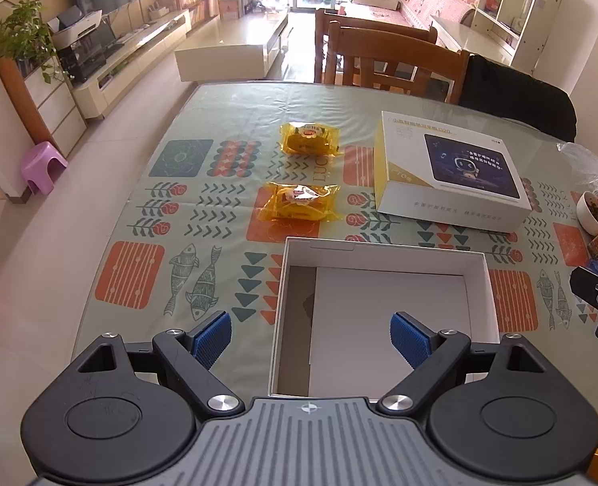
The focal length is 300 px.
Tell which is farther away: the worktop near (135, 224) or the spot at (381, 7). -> the spot at (381, 7)
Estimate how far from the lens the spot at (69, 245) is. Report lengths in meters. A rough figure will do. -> 1.27 m
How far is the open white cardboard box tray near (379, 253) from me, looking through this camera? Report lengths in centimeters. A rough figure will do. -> 34 cm
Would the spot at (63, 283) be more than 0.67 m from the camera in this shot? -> yes
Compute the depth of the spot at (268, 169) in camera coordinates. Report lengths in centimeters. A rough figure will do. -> 48 cm
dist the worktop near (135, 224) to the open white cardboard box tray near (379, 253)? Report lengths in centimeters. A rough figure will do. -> 37 cm
